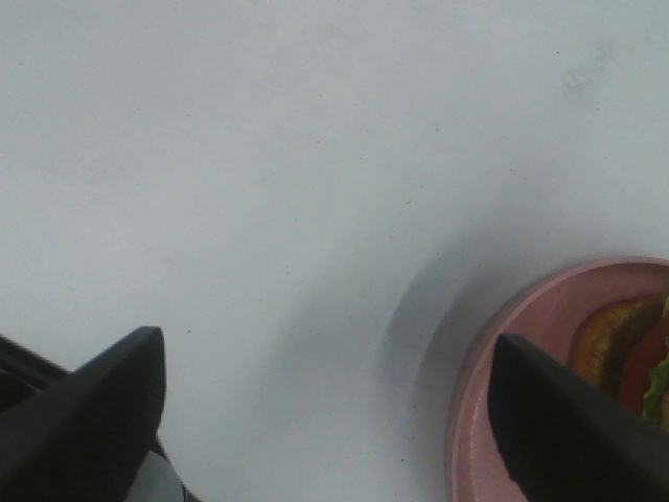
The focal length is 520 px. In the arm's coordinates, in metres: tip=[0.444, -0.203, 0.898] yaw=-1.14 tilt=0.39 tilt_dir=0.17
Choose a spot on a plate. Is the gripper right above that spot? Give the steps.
Plate: pixel (538, 323)
Where the gripper would land: (297, 295)
Offset right in the image ≈ 0.119 m
Offset up in the image ≈ -0.013 m
Image right, in the arm's axes = (cos(yaw), sin(yaw)) = (cos(-1.14), sin(-1.14)) = (0.418, -0.909)
Image up, in the arm's axes = (-sin(yaw), cos(yaw)) = (0.909, 0.418)
Move = offset right × image right + offset up × image up = 0.119 × (0.418, -0.909) + (-0.013) × (0.909, 0.418) = (0.038, -0.114) m
New position = tip + move = (0.444, -0.203) + (0.038, -0.114) = (0.482, -0.317) m
Length of the move = √(0.038² + (-0.114)²) = 0.120 m
Lined up (within 0.02 m)? 0.120 ≥ 0.02, so no
